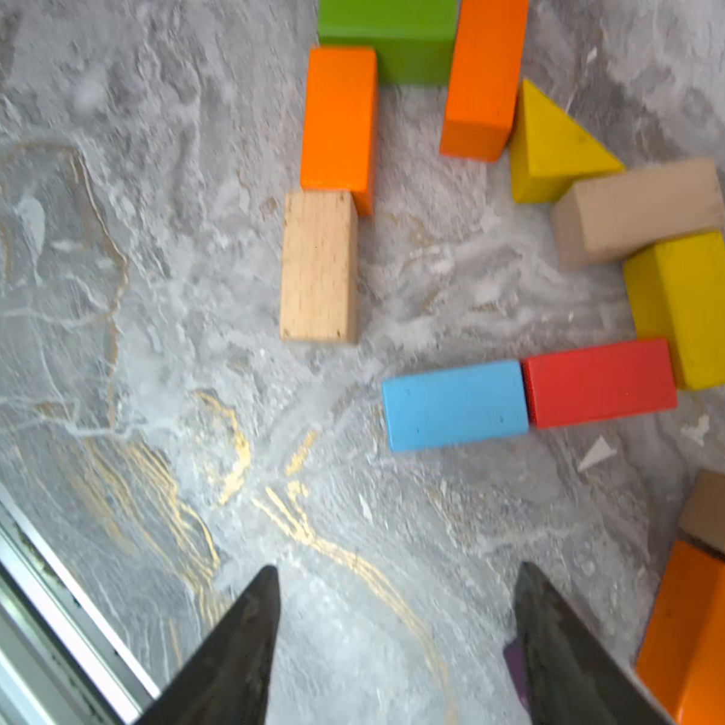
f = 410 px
Robot: what's my move to the building blocks near (600, 382) in my own frame, on all axes?
Answer:
8.0 centimetres right, 0.5 centimetres up and 8.2 centimetres forward
How far is the blue brick near (455, 405) from where the fingertips are?
Answer:
8.0 centimetres
Identify whether the end effector should move up or down in the wrist image to point at the tan brick near (317, 266).
Answer:
up
left shift needed to align gripper with the tan brick near (317, 266)? (Y/N)
Answer:
Y
